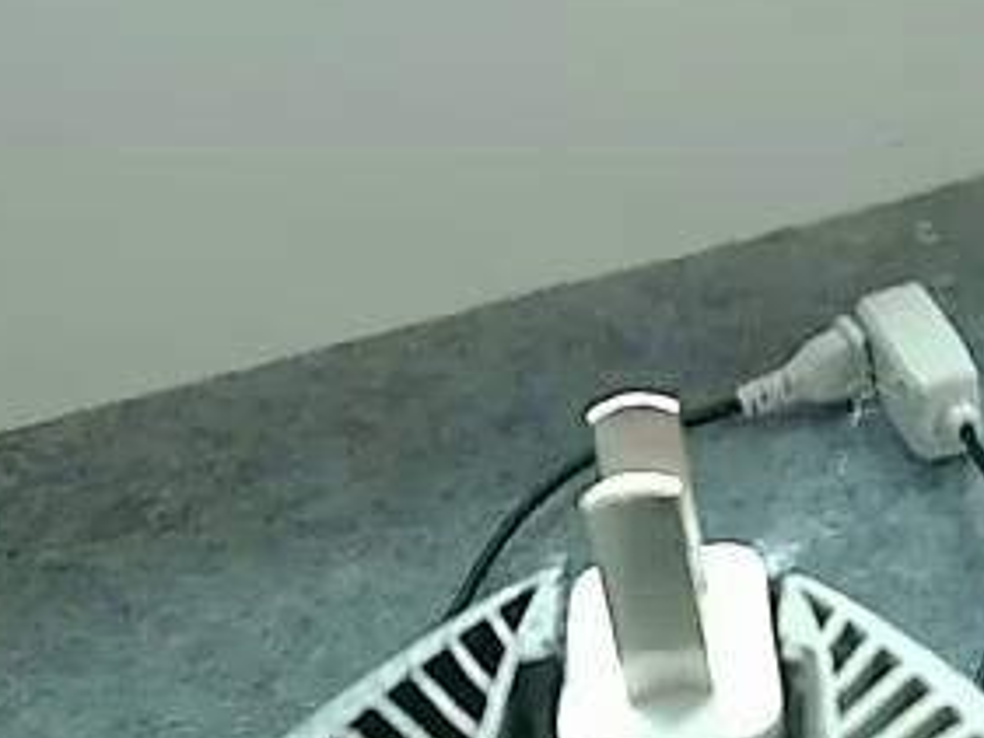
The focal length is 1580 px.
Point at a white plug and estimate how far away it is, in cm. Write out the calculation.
Position in the image: (926, 369)
Edges: (878, 386), (968, 356)
Span in the image = sqrt((968 - 878)^2 + (386 - 356)^2) = 95 px
Actual span: about 2.7 cm
Distance from the camera = focal length * actual span / span in the image = 1580 * 2.7 / 95 = 44.9 cm
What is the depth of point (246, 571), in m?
0.41
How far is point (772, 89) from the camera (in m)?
0.52
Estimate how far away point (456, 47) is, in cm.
47.5
